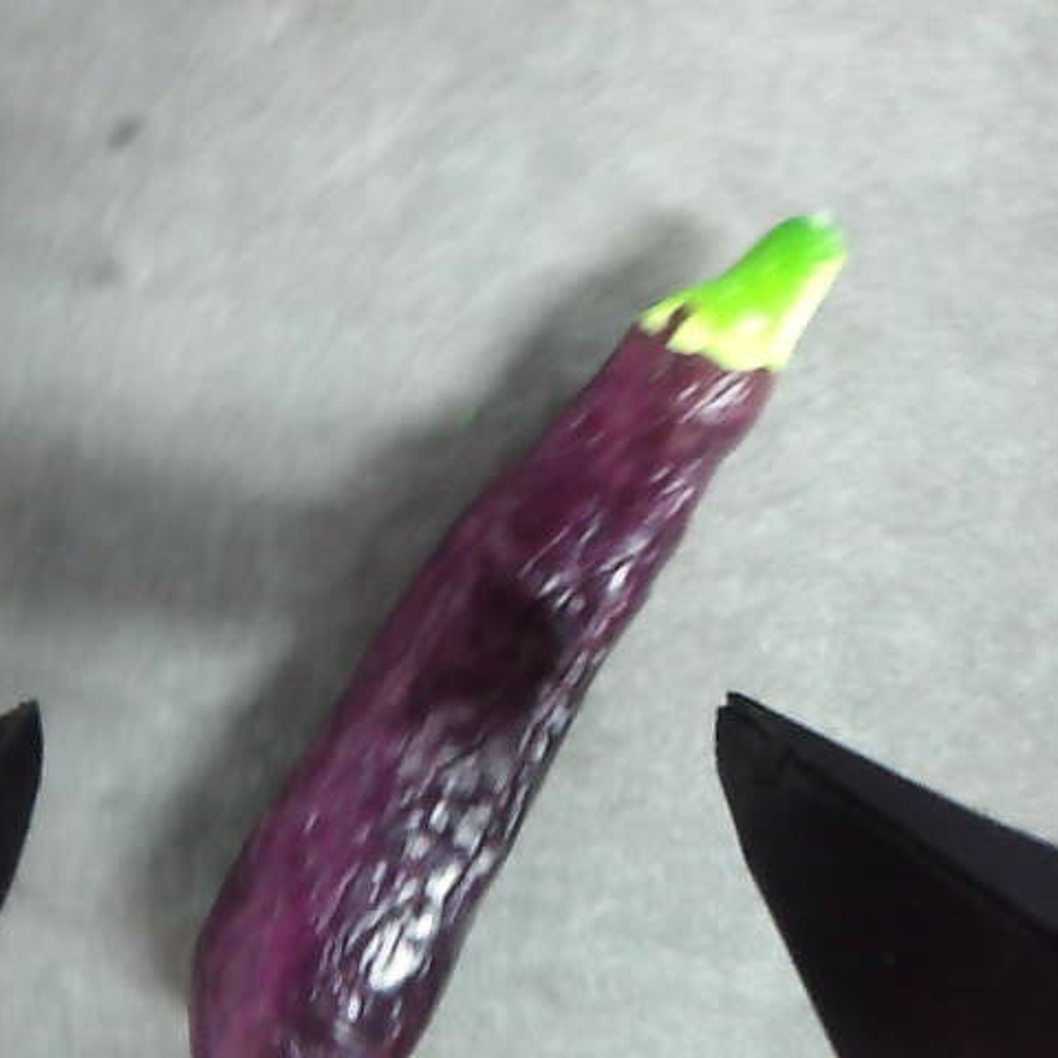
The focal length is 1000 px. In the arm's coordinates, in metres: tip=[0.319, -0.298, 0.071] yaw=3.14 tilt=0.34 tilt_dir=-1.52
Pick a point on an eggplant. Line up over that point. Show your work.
Eggplant: pixel (488, 708)
Spot straight below the gripper: (386, 691)
Offset right in the image ~ 0.016 m
Offset up in the image ~ -0.002 m
Image right, in the arm's axes = (cos(yaw), sin(yaw)) = (cos(3.14), sin(3.14)) = (-1.000, 0.002)
Image up, in the arm's axes = (-sin(yaw), cos(yaw)) = (-0.002, -1.000)
Move = offset right * image right + offset up * image up = 0.016 * (-1.000, 0.002) + (-0.002) * (-0.002, -1.000) = (-0.016, 0.002) m
Target = tip + move = (0.319, -0.298) + (-0.016, 0.002) = (0.303, -0.296) m
Length of the move = sqrt((-0.016)**2 + 0.002**2) = 0.016 m
Lined up to begin with (within 0.02 m)? 0.016 < 0.02, so yes
